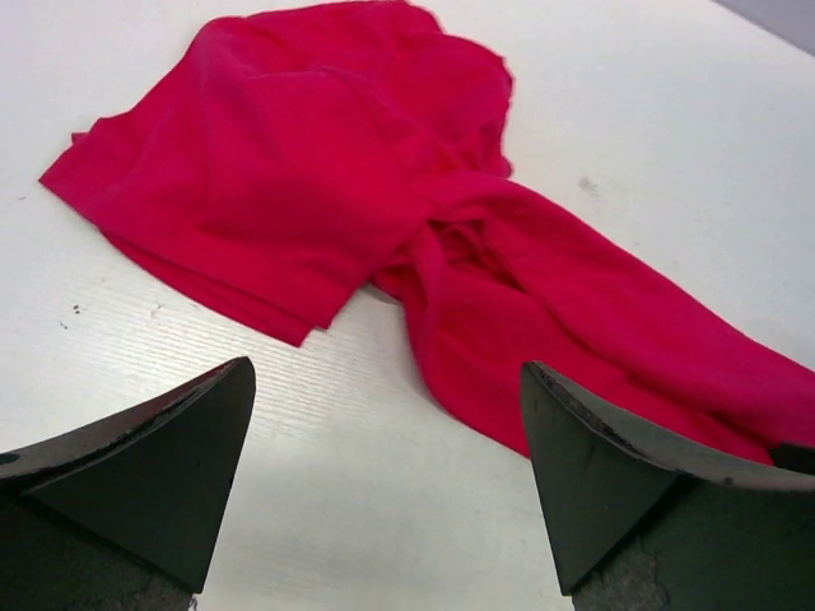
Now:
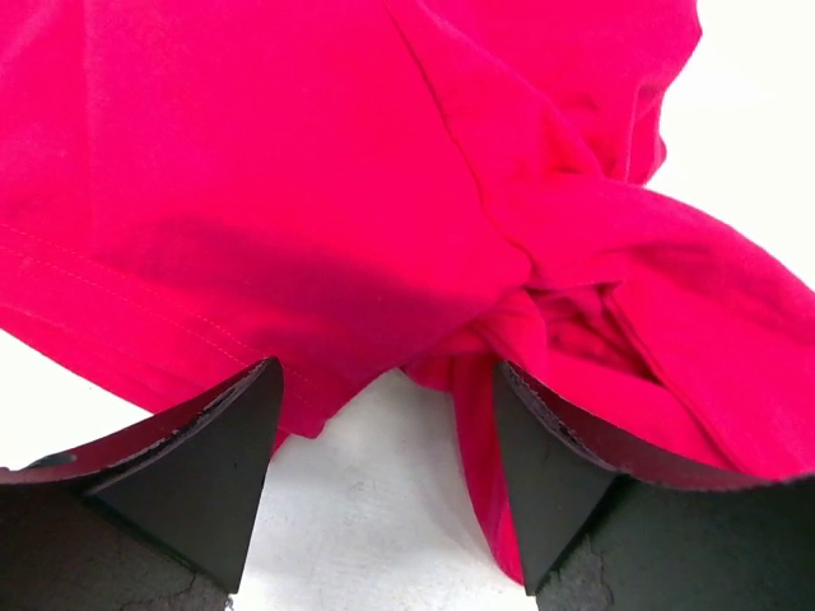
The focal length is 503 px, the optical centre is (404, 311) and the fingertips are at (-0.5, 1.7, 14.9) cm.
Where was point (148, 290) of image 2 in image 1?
[231, 245]
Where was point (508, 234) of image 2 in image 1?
[422, 195]
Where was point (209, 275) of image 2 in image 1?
[268, 230]
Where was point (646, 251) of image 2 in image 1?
[493, 204]
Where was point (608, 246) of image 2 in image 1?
[472, 198]
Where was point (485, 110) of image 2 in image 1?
[405, 139]
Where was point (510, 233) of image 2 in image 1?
[422, 194]
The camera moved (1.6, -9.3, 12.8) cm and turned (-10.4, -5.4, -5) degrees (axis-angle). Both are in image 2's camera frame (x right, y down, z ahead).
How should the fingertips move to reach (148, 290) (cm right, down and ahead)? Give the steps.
In image 1: (231, 245)
Lens distortion: small
With the camera's turn undone = (231, 245) rotated by (10.4, 5.4, 5) degrees = (287, 139)
Disparity in y = 139 - 290 = -151 px
Pixels from centre = 139 - 311 = -172 px
Depth = (focal length × move down - pixels from centre × move ahead) / disparity = (503 × (-9.3) - (-172) × 12.8) / (-151) = (-4677.9 - (-2201.6)) / (-151) = -2476.3 / (-151) = 16.4 cm
Right of the camera ≈ -8.5 cm
Down from the camera ≈ -0.7 cm
From the fingertips = (right, down, depth) - fingertips = (-8.5, -0.7, 16.4) - (-0.5, 1.7, 14.9) = (-8.0, -2.4, 1.5) cm
If I closed now, would that point be between the fingertips? no
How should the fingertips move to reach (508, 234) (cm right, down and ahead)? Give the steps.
In image 1: (422, 195)
Lens distortion: small
With the camera's turn undone = (422, 195) rotated by (10.4, 5.4, 5) degrees = (487, 96)
Disparity in y = 96 - 234 = -138 px
Pixels from centre = 96 - 311 = -215 px
Depth = (focal length × move down - pixels from centre × move ahead) / disparity = (503 × (-9.3) - (-215) × 12.8) / (-138) = (-4677.9 - (-2752)) / (-138) = -1925.9 / (-138) = 14.0 cm
Right of the camera = (x - centre x) × depth / focal length = (508 - 404) × 14.0 / 503 = 2.9 cm
Down from the camera = (y - centre y) × depth / focal length = (234 - 311) × 14.0 / 503 = -2.1 cm
From the fingertips = (right, down, depth) - fingertips = (2.9, -2.1, 14.0) - (-0.5, 1.7, 14.9) = (3.4, -3.8, -0.9) cm
If I closed now, would that point be between the fingertips? no
